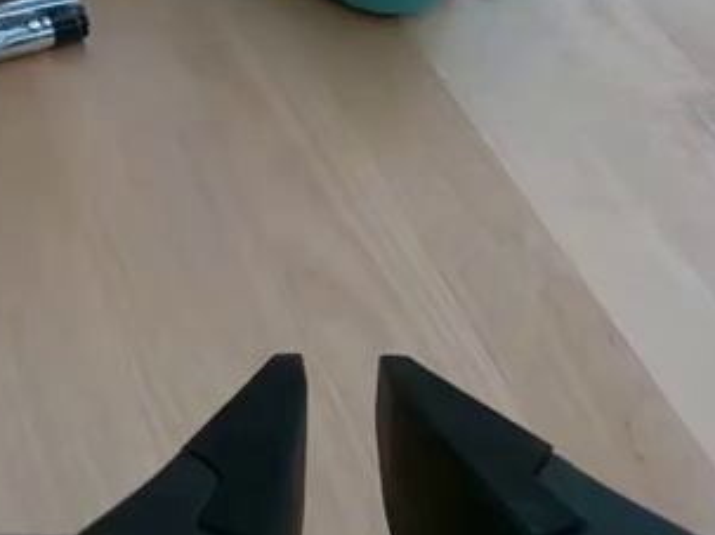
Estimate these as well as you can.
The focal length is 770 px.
I need to know which of the surface at (201, 22) and the surface at (289, 201) is farther from the camera.
[A] the surface at (289, 201)
[B] the surface at (201, 22)
Answer: B
How far does the surface at (576, 357) lie from the point of view of this shot?
[A] 22 cm
[B] 11 cm
[C] 46 cm
Answer: A
Taking depth into account, what's the distance between the surface at (289, 201) and the surface at (576, 357)?
[A] 18 cm
[B] 7 cm
[C] 9 cm
[D] 13 cm
Answer: C
How much distance separates the camera from the surface at (201, 399)?
[A] 27 cm
[B] 17 cm
Answer: B
the surface at (71, 418) or the surface at (74, 246) nearer to camera
[A] the surface at (74, 246)
[B] the surface at (71, 418)
Answer: B
How far would I have to move to get from the surface at (71, 418) to the surface at (317, 199) in a straight line?
[A] 5 cm
[B] 10 cm
[C] 7 cm
Answer: B
